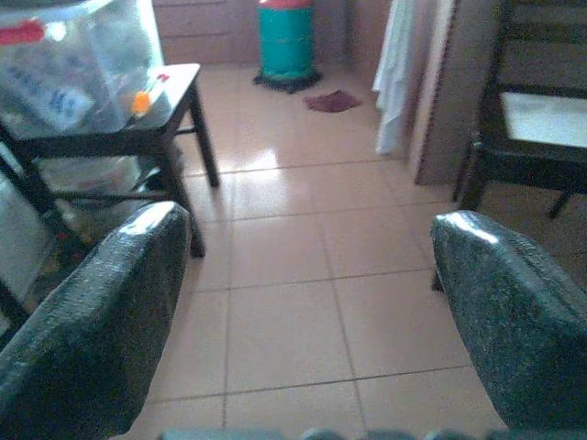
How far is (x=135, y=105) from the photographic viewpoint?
2.736ft

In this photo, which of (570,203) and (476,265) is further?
(570,203)

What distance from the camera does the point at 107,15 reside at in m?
0.713

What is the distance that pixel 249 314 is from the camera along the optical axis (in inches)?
36.13

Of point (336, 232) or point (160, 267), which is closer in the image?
point (160, 267)

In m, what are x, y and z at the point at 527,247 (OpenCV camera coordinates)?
(0.045, 0.006, 0.072)

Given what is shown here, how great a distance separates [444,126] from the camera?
1.120m

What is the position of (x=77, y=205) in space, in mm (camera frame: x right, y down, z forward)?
(-584, -25, 1002)

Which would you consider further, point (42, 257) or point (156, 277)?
point (42, 257)

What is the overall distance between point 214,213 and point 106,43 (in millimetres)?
600

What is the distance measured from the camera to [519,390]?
0.066 meters

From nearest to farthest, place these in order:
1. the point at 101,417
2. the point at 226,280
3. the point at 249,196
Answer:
1. the point at 101,417
2. the point at 226,280
3. the point at 249,196

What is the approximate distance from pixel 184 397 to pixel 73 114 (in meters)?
0.629

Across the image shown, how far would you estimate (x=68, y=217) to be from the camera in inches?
40.06

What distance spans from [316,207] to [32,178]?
0.771 metres

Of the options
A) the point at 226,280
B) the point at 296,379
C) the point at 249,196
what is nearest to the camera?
the point at 296,379

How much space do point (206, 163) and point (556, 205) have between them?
1071mm

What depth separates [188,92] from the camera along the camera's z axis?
93.8 centimetres

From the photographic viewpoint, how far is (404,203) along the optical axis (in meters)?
1.186

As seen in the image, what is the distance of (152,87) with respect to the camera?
0.935m

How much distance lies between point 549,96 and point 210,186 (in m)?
1.003

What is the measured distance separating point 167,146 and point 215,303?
1.328 feet

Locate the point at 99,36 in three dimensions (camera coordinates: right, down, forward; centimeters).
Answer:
(-35.9, -33.1, 68.6)
